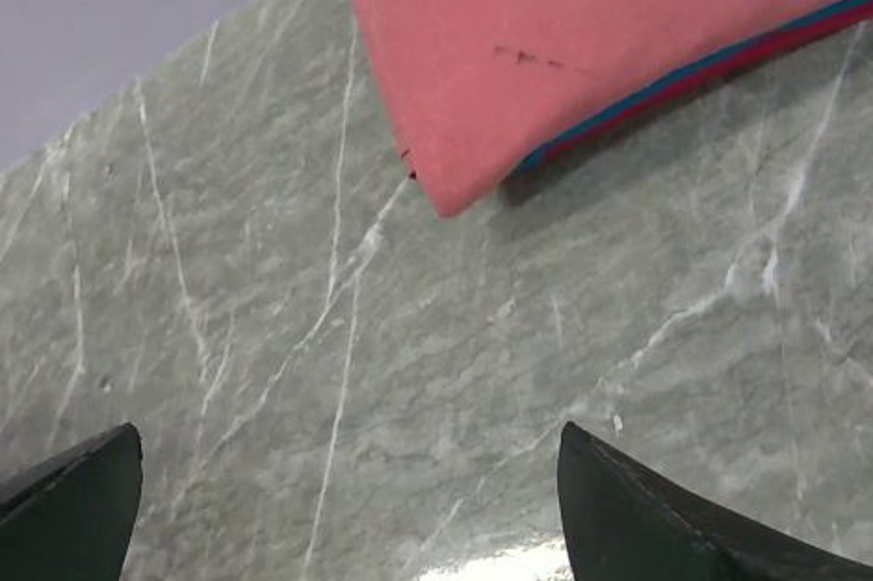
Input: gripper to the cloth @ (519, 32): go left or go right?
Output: right
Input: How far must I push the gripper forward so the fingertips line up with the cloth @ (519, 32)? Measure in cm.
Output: 24.1
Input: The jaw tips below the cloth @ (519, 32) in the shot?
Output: yes
